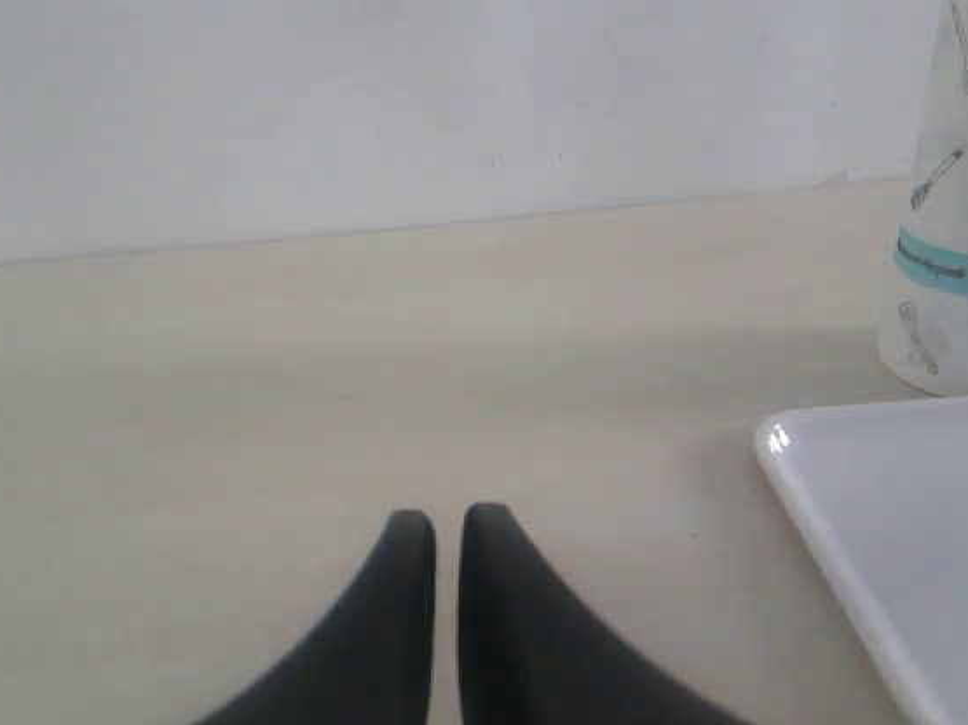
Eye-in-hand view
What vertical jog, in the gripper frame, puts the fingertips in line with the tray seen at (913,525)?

The gripper should go 10.7 centimeters down.

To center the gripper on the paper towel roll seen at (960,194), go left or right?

Pretty sure it's right.

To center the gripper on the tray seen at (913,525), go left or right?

Pretty sure it's right.

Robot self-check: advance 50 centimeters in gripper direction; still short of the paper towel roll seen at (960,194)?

No

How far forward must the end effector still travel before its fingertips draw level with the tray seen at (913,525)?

20.9 centimeters ahead.

